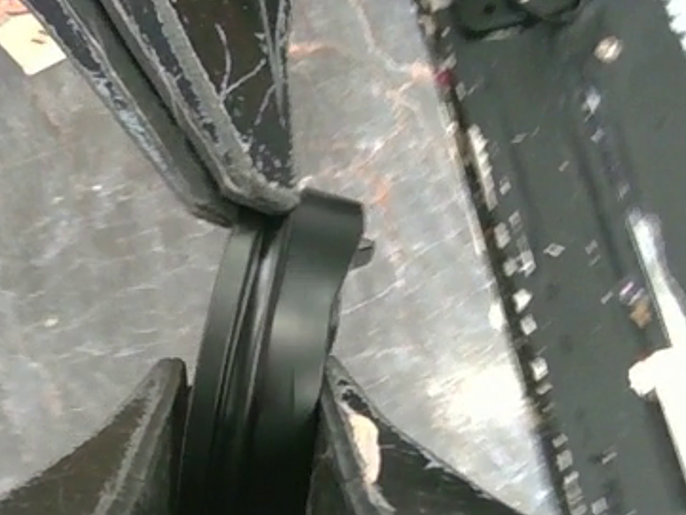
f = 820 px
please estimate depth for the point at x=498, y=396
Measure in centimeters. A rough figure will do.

About 38 cm from the camera.

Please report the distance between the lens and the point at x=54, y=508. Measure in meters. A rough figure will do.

Looks like 0.08 m.

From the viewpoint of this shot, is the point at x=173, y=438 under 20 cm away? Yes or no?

Yes

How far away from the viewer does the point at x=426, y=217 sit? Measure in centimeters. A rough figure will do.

About 42 cm from the camera.

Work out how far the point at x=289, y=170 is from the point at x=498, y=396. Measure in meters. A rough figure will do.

Approximately 0.28 m.

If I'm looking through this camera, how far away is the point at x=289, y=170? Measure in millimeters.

It's roughly 122 mm from the lens.

